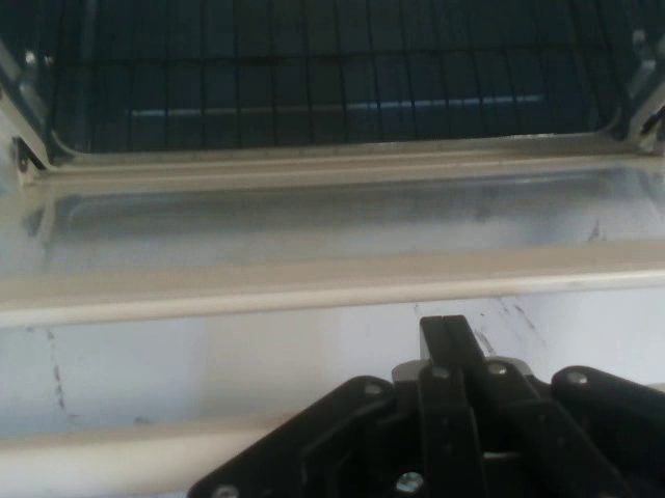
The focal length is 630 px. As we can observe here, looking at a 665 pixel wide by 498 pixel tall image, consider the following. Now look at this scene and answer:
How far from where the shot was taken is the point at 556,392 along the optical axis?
13.3 centimetres

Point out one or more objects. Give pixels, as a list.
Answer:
- handle (95, 449)
- door glass (313, 222)
- dark oven rack (313, 84)

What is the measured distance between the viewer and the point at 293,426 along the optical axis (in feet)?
0.386

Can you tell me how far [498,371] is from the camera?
13.6 centimetres

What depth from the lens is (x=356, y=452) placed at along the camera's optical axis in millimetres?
124

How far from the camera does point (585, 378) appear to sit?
135 mm

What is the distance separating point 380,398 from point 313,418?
0.048ft

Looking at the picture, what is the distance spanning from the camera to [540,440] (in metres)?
0.105

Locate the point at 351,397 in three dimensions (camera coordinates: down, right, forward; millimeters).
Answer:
(30, 4, 127)

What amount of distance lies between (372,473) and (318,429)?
0.019 m

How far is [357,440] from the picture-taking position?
123 mm

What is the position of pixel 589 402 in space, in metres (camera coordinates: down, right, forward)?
(0.031, 0.052, 0.129)

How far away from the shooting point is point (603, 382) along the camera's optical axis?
13.3cm
